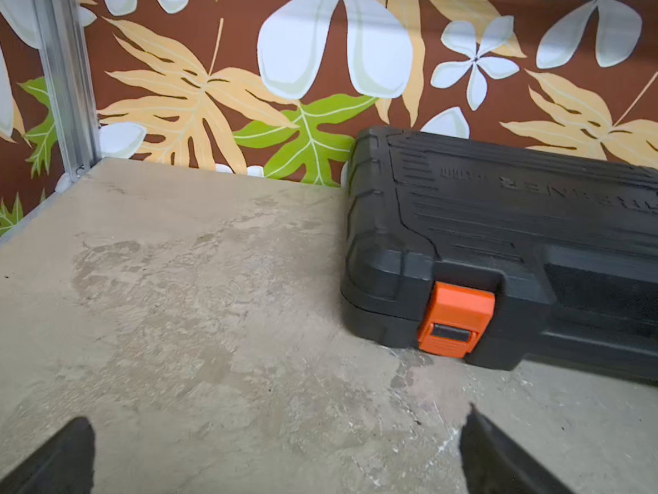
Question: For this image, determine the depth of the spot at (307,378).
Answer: The spot at (307,378) sits about 25.7 centimetres away.

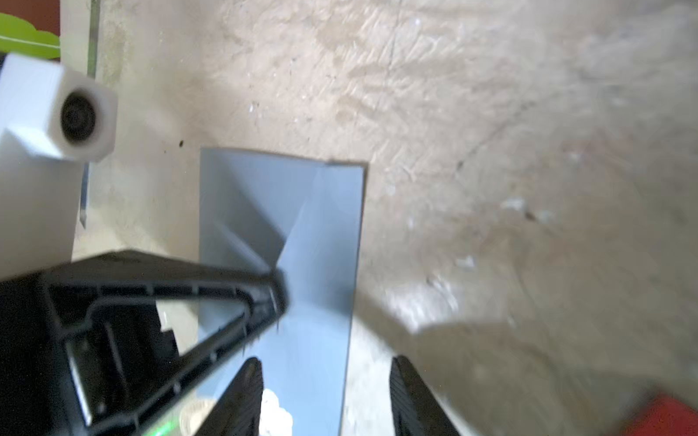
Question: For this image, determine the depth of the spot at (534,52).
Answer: The spot at (534,52) sits about 7.6 centimetres away.

